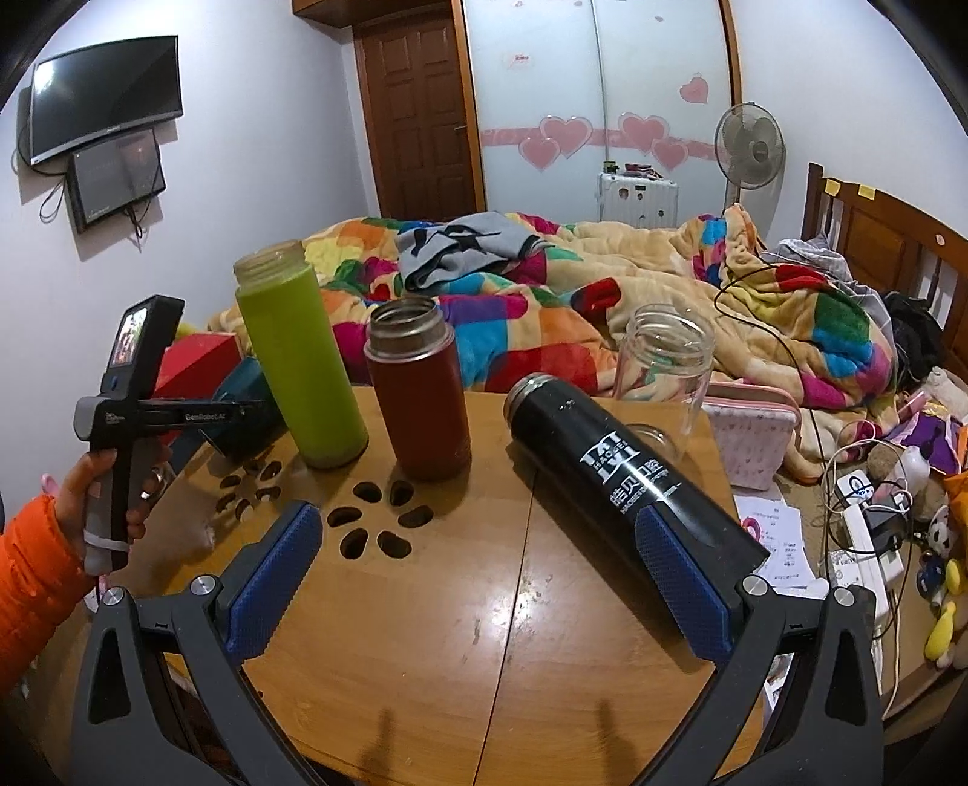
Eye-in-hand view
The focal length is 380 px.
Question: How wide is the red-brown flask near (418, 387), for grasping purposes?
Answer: 5.8 cm

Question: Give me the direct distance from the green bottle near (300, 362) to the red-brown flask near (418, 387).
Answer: 9.1 cm

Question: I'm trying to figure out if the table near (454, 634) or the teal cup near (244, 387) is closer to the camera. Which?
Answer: the table

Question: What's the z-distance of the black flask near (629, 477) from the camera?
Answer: 19.2 cm

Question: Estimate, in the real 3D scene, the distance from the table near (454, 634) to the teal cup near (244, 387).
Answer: 28.1 cm

